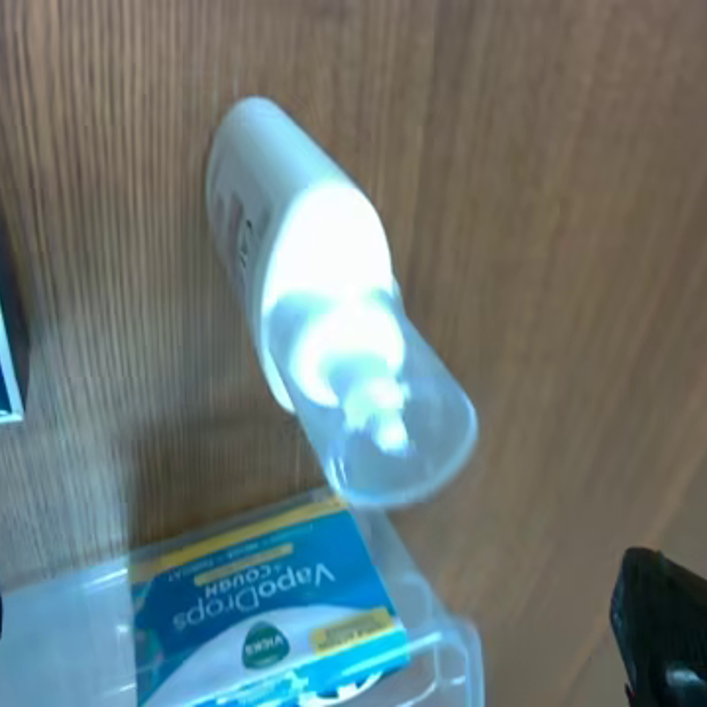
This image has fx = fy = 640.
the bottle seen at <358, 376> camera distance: 0.122 m
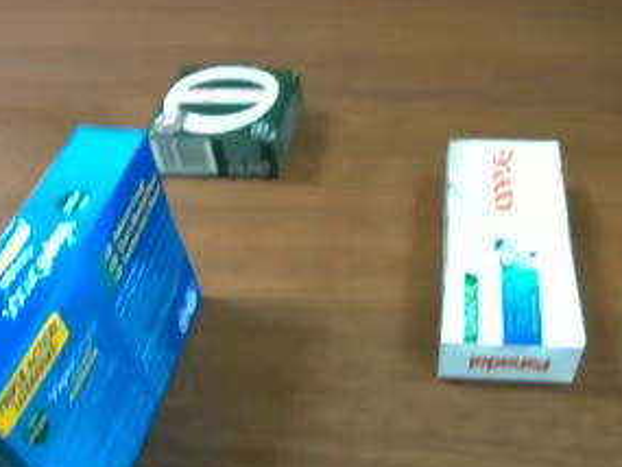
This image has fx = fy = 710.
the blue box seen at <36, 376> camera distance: 0.184 m
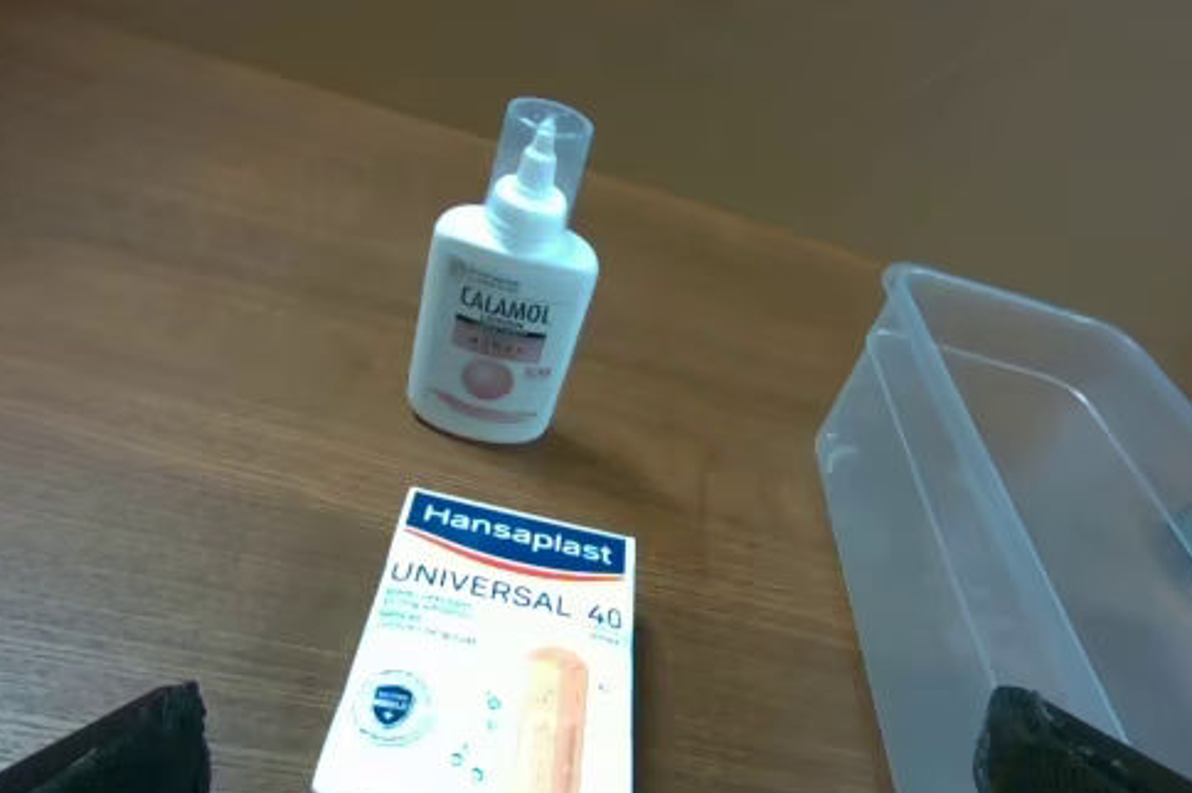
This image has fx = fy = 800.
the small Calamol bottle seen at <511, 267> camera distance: 0.287 m
